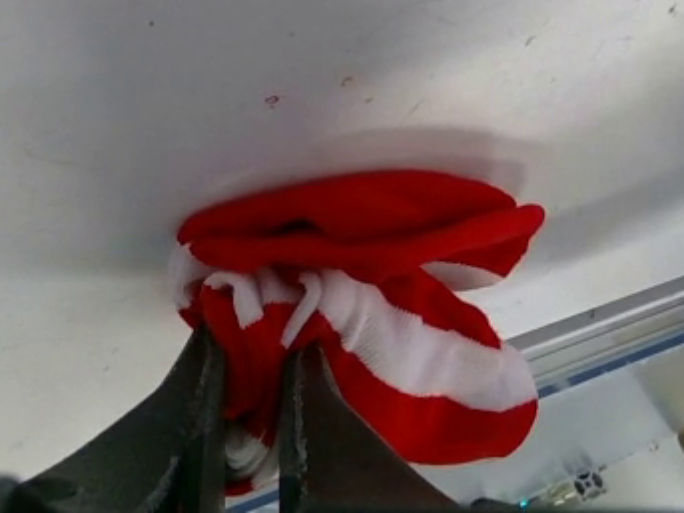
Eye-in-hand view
How far would I have to move to get from point (x=409, y=142) to point (x=345, y=458) in a straight line (centimetres)? -> About 7.1 cm, straight-line.
How far is point (x=409, y=142) from me, looking through this camera (centimetres)? -> 14.2 cm or so.
Which is at less depth: point (x=437, y=56) or point (x=150, y=424)? -> That's point (x=150, y=424).
depth check: point (x=284, y=222) vs point (x=345, y=458), which is farther -> Looks like point (x=284, y=222).
Does point (x=154, y=272) sit beyond the 9.5 cm mark from the camera? Answer yes or no. -> yes
